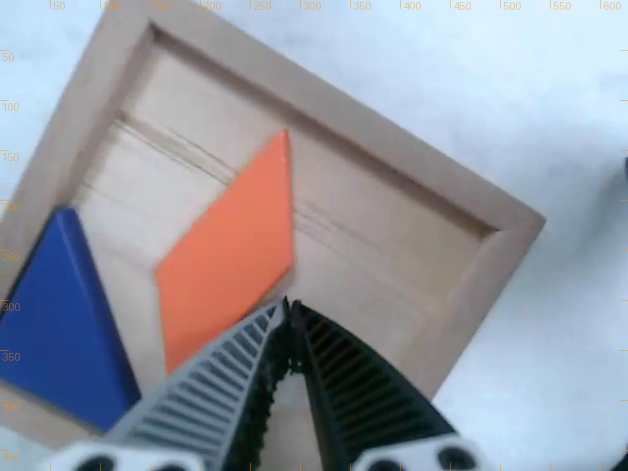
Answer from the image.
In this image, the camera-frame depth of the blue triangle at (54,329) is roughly 119 mm.
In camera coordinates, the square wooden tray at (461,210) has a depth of 116 mm.
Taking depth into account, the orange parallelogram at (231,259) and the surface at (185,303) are 18 mm apart.
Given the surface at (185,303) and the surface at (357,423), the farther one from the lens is the surface at (185,303).
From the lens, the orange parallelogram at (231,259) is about 121 mm away.
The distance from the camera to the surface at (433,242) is 119 mm.
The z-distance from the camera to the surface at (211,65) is 112 mm.
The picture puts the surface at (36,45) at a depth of 113 mm.
